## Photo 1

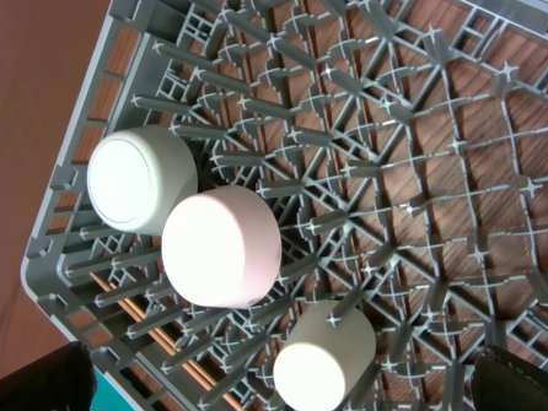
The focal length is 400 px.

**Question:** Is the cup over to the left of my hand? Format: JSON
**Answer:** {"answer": true}

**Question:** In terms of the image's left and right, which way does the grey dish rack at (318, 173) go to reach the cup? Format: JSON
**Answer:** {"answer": "left"}

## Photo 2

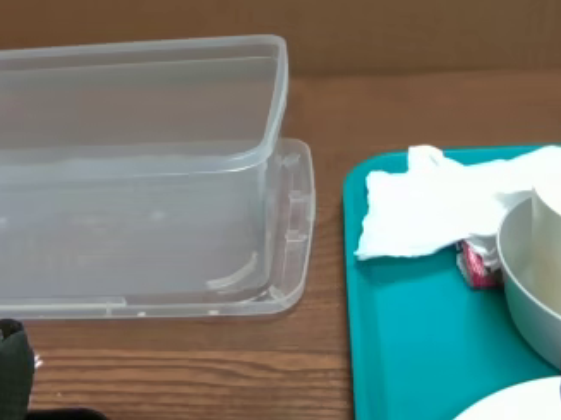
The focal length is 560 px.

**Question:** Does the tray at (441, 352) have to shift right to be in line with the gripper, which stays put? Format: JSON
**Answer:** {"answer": false}

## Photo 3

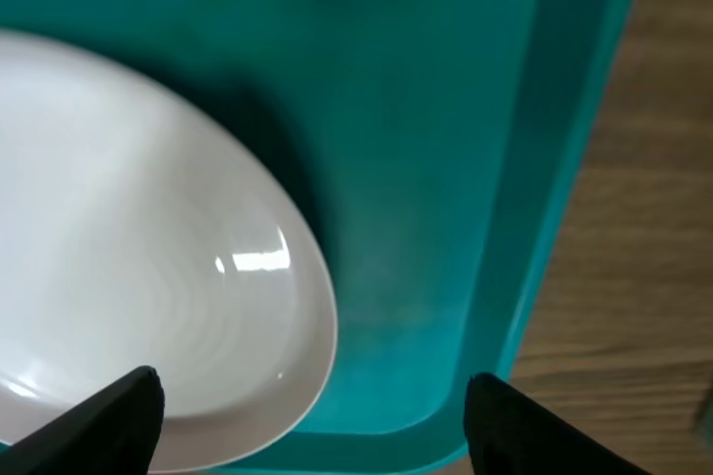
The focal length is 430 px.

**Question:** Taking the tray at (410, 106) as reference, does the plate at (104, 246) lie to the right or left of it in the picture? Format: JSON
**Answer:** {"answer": "left"}

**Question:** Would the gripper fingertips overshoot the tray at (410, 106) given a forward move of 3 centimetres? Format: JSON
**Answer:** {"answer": false}

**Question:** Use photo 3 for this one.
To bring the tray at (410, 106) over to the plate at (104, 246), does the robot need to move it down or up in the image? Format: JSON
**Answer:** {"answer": "down"}

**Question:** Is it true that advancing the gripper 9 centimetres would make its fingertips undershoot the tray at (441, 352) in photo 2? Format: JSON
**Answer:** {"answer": true}

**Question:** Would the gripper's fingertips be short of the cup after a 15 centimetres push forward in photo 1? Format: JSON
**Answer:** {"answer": true}

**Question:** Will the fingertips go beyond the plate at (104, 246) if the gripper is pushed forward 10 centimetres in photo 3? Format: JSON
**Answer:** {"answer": true}

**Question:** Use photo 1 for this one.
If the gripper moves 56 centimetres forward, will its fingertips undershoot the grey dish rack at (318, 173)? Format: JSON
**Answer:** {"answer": false}

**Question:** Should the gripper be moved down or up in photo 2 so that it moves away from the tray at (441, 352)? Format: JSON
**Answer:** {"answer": "up"}

